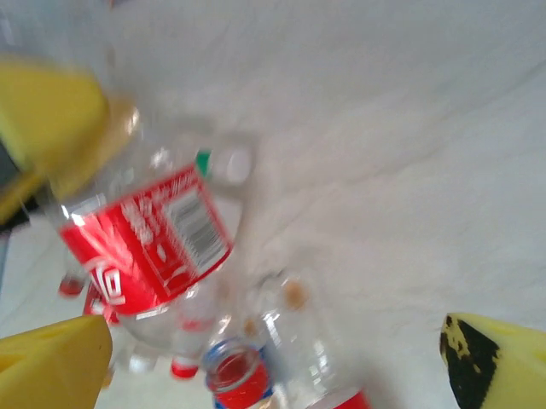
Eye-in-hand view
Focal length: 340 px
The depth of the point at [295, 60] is thirty-eight centimetres.
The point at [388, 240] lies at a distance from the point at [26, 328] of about sixty-five centimetres.
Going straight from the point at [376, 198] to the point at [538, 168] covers twelve centimetres.
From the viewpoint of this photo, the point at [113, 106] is twelve centimetres away.
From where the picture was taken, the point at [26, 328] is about sixty centimetres away.
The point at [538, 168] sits twenty-five centimetres from the camera.
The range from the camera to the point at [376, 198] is thirty-one centimetres.
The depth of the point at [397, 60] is thirty-two centimetres.
